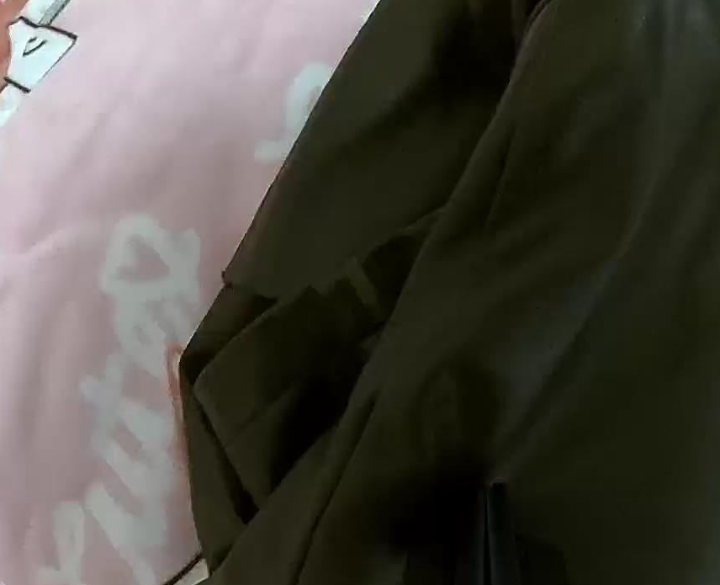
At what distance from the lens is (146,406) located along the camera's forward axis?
19.0 centimetres

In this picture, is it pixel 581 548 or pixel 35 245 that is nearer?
pixel 581 548

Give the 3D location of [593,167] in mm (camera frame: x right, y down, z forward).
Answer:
(59, -35, 124)

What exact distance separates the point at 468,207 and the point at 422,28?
82 millimetres

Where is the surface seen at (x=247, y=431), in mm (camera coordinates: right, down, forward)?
(-36, 41, 154)

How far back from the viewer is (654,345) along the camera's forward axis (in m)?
0.124

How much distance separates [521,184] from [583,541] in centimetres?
9.6

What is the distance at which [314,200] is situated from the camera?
169 mm

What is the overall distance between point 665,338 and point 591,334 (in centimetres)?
2.4

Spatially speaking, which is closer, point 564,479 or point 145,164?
point 564,479

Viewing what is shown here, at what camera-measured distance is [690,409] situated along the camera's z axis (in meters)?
0.121

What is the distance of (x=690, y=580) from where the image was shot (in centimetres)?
11.0

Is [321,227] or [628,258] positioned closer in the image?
[628,258]

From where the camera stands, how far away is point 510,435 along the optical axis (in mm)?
120

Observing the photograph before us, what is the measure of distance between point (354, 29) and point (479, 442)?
0.186 meters

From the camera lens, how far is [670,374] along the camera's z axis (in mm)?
123

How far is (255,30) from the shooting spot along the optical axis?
217 mm

